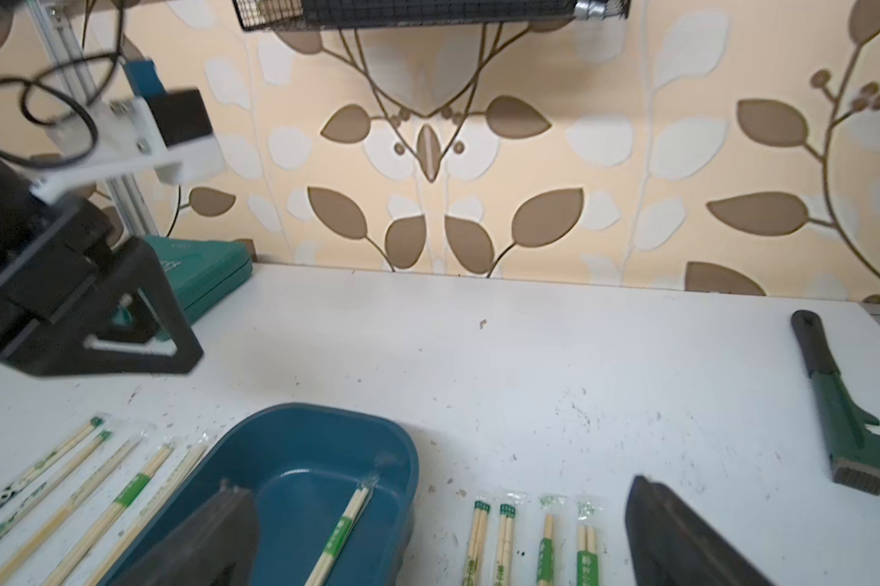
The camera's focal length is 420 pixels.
Project the fingertip-to-dark teal plastic tray at pixel column 301, row 451 vector onto the approach axis: how long is it, in millimeters? No need to be exact.
Answer:
The dark teal plastic tray at pixel column 301, row 451 is 201 mm ahead.
How far does the dark teal plastic tray at pixel column 301, row 451 sit to either side of the jaws, in millimeters? No need to be exact.
Answer:
Roughly 118 mm to the left.
